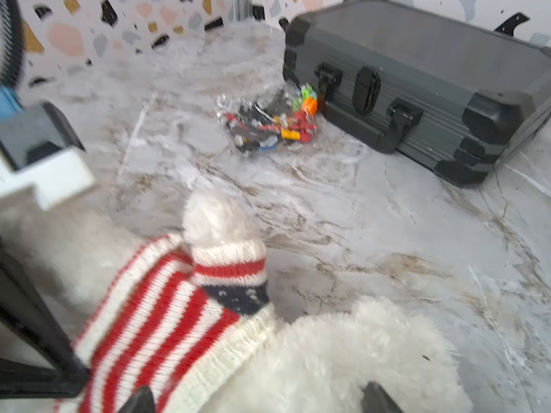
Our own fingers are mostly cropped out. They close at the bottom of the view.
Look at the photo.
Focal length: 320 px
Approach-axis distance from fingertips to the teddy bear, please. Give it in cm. 3.9
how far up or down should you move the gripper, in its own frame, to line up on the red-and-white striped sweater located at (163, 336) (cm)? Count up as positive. -4.6
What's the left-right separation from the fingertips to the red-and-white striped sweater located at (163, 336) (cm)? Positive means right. -5.0
